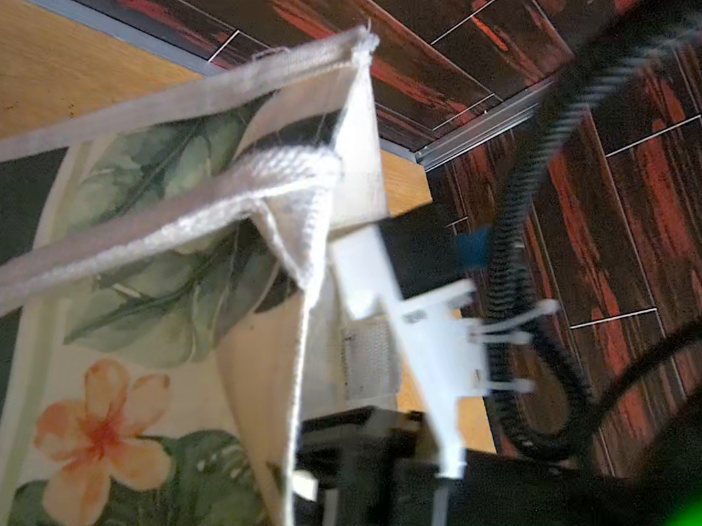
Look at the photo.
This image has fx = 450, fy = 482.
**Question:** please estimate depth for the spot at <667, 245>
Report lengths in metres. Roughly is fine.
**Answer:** 0.74

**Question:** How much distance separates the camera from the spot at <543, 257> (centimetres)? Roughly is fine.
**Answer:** 82

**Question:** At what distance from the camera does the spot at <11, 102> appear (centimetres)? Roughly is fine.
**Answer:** 31

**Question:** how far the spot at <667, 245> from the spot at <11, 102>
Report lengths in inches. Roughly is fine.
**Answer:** 33

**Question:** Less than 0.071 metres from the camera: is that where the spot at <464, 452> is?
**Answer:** No.

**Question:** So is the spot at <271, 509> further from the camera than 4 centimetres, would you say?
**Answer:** Yes.

